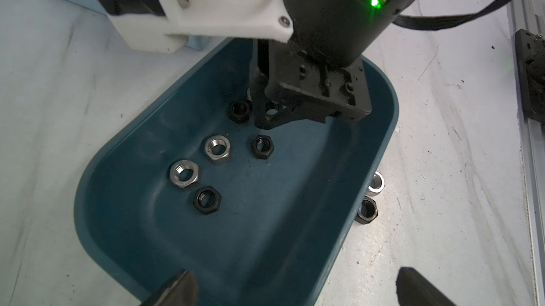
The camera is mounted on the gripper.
Splitting the photo into two halves along a vertical line through the gripper, is the silver nut at (180, 176) found in the left or right part?
[A] right [B] left
B

If the left side of the image is trimmed away right up to the gripper, is the black nut at (208, 198) removed?
[A] yes [B] no
A

If you push the black nut at (208, 198) sideways from its left side, as seen from the camera, does it move away from the gripper or toward the gripper?
[A] toward the gripper [B] away from the gripper
A

